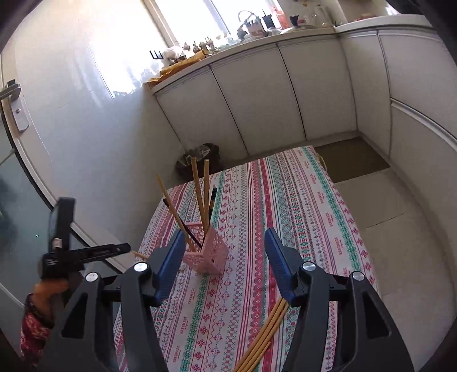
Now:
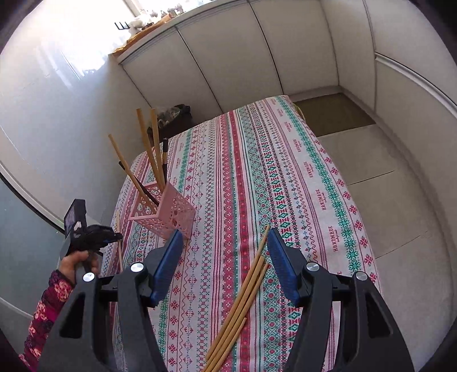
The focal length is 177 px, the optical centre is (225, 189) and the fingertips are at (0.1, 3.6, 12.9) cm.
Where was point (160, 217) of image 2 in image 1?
[203, 255]
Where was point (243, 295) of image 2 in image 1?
[269, 323]
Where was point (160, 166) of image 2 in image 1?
[207, 211]
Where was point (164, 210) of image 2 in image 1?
[207, 249]
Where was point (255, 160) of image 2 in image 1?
[284, 209]
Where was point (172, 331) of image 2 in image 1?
[198, 353]
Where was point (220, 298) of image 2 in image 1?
[248, 325]
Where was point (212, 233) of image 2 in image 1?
[243, 271]
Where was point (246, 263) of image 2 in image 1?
[273, 297]
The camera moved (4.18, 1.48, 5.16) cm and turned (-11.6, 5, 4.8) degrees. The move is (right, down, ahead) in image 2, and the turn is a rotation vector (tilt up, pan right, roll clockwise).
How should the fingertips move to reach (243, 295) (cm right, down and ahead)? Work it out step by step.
Match in image 1: (269, 323)
Lens distortion: too large to triangulate
Depth: about 21.6 cm
Right of the camera: about 2.5 cm
Down from the camera: about 14.9 cm
From the fingertips = (right, down, depth) - fingertips = (2.5, 14.9, 21.6) - (0.1, 3.6, 12.9) = (2.4, 11.3, 8.7) cm
Between the fingers? no
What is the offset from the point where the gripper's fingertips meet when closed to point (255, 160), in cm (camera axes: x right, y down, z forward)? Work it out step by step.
Match in image 1: (284, 209)
Lens distortion: too large to triangulate
Depth: about 37.1 cm
Right of the camera: about 6.5 cm
Down from the camera: about -6.2 cm
From the fingertips = (right, down, depth) - fingertips = (6.5, -6.2, 37.1) - (0.1, 3.6, 12.9) = (6.4, -9.8, 24.2) cm
Between the fingers? no
